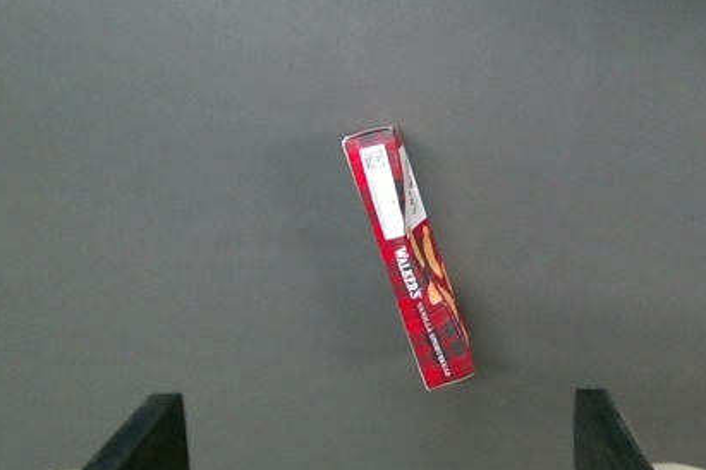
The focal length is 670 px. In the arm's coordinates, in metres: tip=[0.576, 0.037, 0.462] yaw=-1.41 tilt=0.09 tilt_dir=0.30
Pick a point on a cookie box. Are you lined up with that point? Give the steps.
Cookie box: pixel (414, 259)
Spot straight below the gripper: (414, 206)
Gap right in the picture ≈ 0.001 m
Gap up in the picture ≈ -0.037 m
Picture right, in the arm's axes = (cos(yaw), sin(yaw)) = (cos(-1.41), sin(-1.41)) = (0.160, -0.987)
Picture up, in the arm's axes = (-sin(yaw), cos(yaw)) = (0.987, 0.160)
Move = gap right × picture right + gap up × picture up = 0.001 × (0.160, -0.987) + (-0.037) × (0.987, 0.160) = (-0.036, -0.007) m
Goal = tip + move = (0.576, 0.037) + (-0.036, -0.007) = (0.540, 0.030) m
Length of the move = √((-0.036)² + (-0.007)²) = 0.037 m
Lined up (within 0.02 m)? 0.037 ≥ 0.02, so no
